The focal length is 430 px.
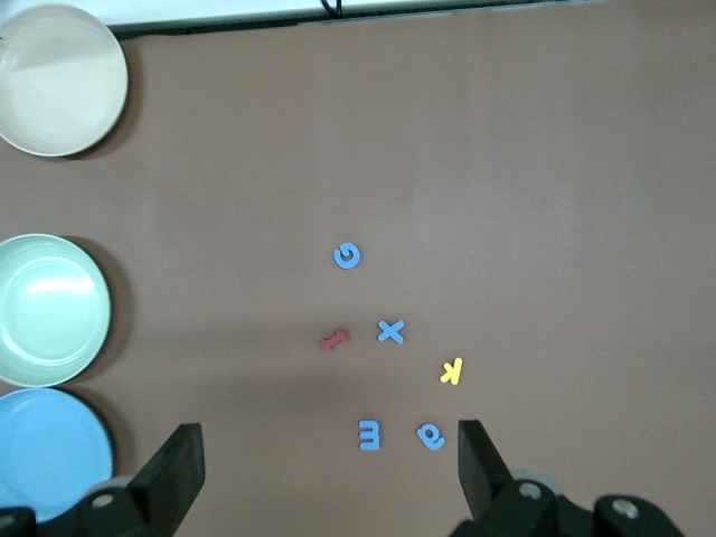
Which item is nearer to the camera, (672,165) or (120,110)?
(672,165)

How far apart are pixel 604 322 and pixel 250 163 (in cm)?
48.9

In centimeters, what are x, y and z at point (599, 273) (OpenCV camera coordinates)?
(29.3, 0.4, 52.8)

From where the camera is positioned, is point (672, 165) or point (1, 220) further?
point (1, 220)

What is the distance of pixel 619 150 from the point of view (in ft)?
1.736

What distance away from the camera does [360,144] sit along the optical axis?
1.815 feet

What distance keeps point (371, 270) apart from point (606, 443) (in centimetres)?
35.7

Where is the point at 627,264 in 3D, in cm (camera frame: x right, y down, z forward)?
(32.6, -0.7, 52.6)

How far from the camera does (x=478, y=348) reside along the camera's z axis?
1.763 feet

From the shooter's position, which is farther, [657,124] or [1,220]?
[1,220]

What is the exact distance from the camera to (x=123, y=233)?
1.885ft

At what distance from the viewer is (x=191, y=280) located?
0.567 m

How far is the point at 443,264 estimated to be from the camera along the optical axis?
54.3cm

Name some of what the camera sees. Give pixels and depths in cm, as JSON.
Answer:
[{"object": "blue letters", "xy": [370, 435], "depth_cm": 54.3}]

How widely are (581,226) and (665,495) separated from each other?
1.113 feet

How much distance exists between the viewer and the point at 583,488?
0.525m

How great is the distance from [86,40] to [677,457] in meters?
0.918

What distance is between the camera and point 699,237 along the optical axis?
0.520 metres
